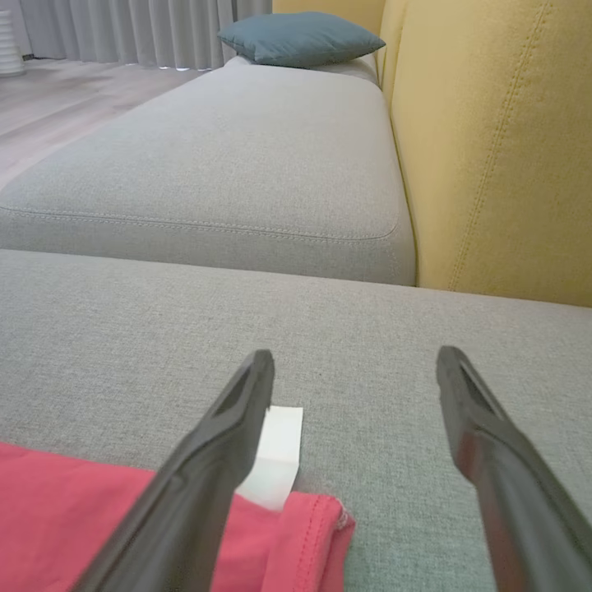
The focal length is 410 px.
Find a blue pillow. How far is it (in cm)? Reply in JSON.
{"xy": [299, 39], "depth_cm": 132.0}
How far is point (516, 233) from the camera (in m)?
0.410
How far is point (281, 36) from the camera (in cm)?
131.0
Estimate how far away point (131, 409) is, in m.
0.207
